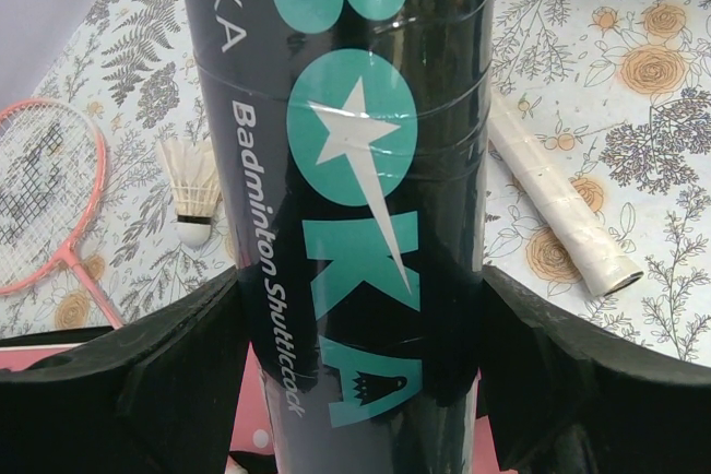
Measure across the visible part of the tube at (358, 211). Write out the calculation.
Real span ≈ 6.0 cm
Edges: (227, 211), (483, 211)
Apparent span = 483 - 227 = 256 px
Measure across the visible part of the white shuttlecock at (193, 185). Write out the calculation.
Real span ≈ 8.2 cm
Edges: (181, 139), (207, 239)
Apparent span = √((207 - 181)² + (239 - 139)²) = 103 px
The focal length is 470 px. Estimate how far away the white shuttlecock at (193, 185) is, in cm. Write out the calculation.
Depth = focal length × real span / apparent span = 470 × 8.2 / 103 = 37.4 cm
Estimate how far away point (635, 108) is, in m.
0.32
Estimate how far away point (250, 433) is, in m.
0.32
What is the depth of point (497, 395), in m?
0.11
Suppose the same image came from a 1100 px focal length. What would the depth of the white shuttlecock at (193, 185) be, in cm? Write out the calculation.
Depth = focal length × real span / apparent span = 1100 × 8.2 / 103 = 87.6 cm
